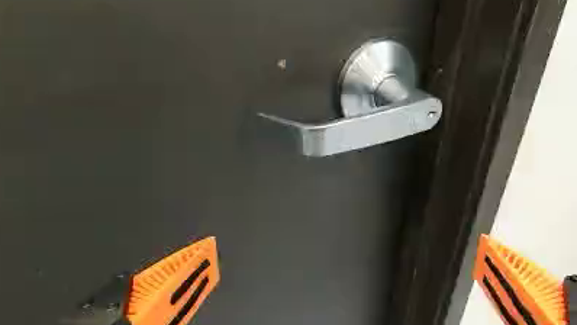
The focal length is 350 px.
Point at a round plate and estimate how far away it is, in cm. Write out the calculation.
Position in the image: (379, 58)
Edges: (339, 93), (409, 54)
Size in pixels = sqrt((409 - 339)^2 + (93 - 54)^2) = 80 px
Actual size: about 7.4 cm
Distance from the camera = focal length * actual size / size in pixels = 350 * 7.4 / 80 = 32.4 cm
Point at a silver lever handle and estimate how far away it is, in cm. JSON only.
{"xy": [386, 109], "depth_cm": 25.0}
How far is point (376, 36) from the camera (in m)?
0.30
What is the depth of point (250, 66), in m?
0.25
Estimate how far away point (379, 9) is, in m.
0.29
